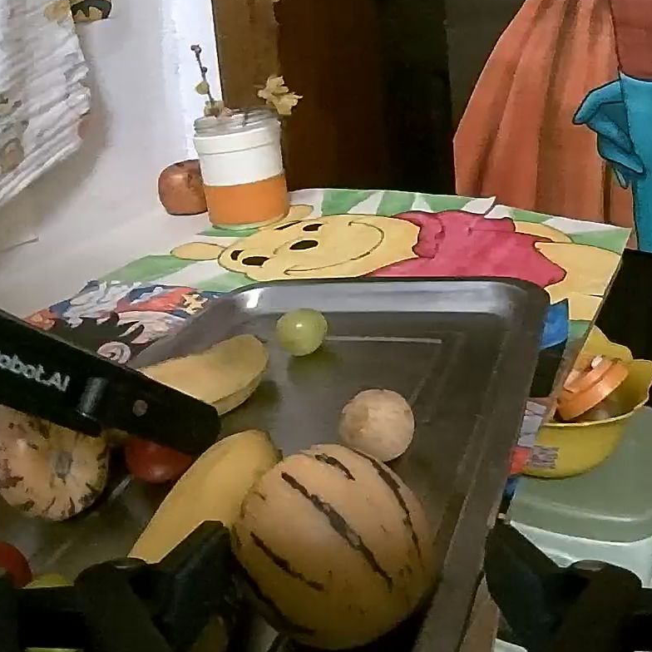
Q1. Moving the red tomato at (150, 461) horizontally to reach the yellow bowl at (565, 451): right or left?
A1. right

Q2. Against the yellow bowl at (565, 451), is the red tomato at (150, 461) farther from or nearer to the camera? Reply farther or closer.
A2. closer

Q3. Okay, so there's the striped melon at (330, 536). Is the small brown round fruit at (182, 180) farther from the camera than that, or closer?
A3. farther

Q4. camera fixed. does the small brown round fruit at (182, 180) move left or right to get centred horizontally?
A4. right

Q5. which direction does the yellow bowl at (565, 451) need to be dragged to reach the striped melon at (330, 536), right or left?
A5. left

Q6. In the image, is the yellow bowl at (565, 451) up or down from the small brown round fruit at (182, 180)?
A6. down

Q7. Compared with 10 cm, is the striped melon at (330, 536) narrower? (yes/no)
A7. Yes

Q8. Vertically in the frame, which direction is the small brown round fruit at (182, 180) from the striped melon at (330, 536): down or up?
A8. up

